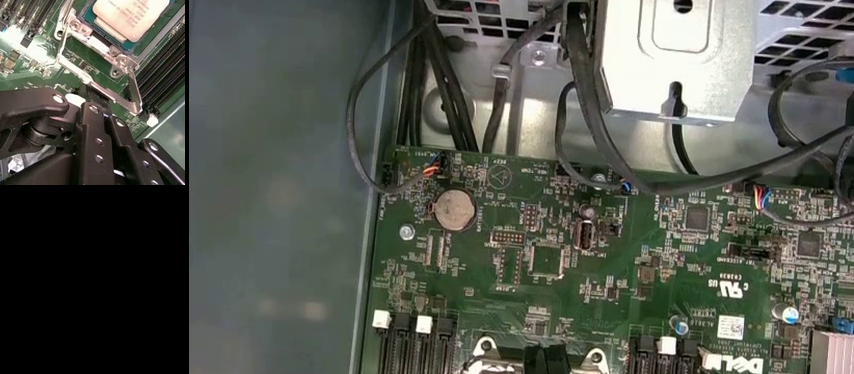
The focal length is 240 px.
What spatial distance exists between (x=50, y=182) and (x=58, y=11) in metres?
0.14

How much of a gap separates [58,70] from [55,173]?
0.444 ft

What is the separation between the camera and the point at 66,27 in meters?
0.18

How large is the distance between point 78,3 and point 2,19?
55mm

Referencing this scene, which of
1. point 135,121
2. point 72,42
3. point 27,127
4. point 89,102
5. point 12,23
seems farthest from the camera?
point 135,121

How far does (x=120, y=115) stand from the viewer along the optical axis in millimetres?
226

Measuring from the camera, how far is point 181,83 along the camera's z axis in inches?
8.41

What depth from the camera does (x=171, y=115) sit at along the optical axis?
8.74 inches

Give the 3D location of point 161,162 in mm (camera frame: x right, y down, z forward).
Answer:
(32, 33, 112)

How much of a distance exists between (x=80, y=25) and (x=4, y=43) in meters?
0.06

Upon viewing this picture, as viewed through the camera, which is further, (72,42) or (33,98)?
(72,42)

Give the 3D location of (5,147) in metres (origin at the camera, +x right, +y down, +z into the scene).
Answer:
(-0.035, 0.022, 0.092)

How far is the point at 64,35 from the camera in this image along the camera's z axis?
0.600 feet

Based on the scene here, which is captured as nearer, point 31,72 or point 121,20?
point 121,20

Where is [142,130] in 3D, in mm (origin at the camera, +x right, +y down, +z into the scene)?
(49, 37, 237)

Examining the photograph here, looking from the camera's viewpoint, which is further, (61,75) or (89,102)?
(61,75)

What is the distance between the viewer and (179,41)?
19.6cm

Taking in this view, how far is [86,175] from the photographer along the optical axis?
0.231 ft

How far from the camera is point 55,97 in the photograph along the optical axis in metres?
0.12

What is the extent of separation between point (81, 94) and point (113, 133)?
0.145 ft

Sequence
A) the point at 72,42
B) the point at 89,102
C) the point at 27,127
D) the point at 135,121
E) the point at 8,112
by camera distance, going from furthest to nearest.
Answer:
the point at 135,121, the point at 72,42, the point at 89,102, the point at 27,127, the point at 8,112

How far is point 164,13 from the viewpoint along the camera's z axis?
0.18m
